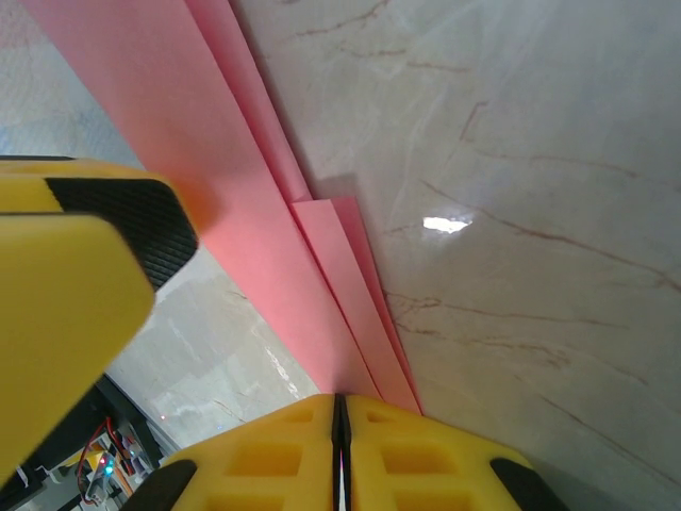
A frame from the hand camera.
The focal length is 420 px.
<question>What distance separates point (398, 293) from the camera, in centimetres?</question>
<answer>6.8 cm</answer>
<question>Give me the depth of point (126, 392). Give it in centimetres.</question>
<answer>32.0 cm</answer>
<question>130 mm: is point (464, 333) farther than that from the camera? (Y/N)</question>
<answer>N</answer>
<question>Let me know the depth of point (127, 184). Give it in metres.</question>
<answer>0.074 m</answer>
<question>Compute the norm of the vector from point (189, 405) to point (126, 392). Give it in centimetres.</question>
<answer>15.8 cm</answer>
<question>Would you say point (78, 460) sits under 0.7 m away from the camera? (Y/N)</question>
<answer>Y</answer>
